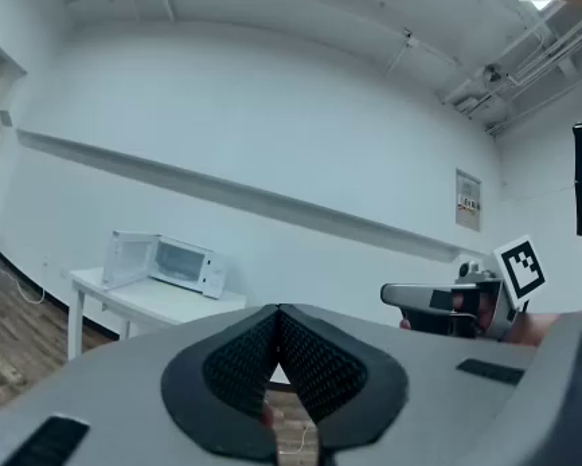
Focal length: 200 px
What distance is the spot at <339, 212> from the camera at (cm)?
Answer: I'd say 110.6 cm.
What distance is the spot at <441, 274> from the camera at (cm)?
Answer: I'd say 125.0 cm.
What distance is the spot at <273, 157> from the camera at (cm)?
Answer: I'd say 104.6 cm.
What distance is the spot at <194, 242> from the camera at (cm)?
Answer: I'd say 106.5 cm.
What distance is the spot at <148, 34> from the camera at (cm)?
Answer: I'd say 93.6 cm.
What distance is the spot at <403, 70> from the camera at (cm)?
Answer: I'd say 110.0 cm.
